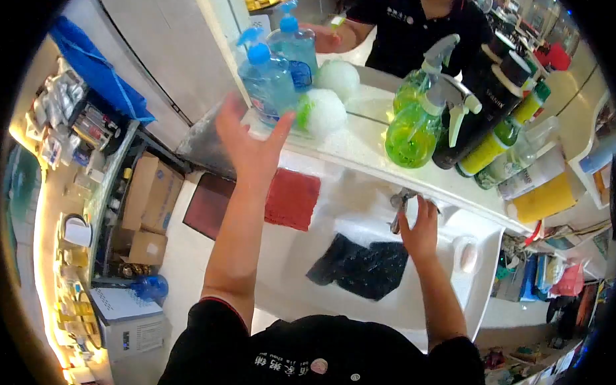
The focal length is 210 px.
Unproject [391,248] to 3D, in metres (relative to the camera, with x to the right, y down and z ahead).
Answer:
(0.285, 0.190, 0.641)

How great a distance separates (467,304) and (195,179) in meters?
1.948

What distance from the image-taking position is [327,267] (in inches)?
24.65

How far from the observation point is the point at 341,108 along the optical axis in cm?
30.9

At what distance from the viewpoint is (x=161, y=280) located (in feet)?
4.378

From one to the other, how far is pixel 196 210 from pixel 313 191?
1.429 m

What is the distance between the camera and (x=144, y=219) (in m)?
1.303

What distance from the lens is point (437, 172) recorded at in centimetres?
31.1

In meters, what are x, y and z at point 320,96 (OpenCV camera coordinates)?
(0.019, -0.147, 0.289)

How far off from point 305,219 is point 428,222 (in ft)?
1.045

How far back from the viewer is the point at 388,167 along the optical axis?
12.79 inches

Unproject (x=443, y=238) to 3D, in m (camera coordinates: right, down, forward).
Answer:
(0.424, 0.144, 0.530)

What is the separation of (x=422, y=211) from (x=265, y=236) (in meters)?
0.397

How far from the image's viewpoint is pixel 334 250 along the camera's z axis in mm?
651

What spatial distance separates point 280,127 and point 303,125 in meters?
0.067

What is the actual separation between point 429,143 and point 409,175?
0.226 ft

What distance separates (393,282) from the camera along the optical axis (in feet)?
1.964

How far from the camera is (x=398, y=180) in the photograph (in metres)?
0.340
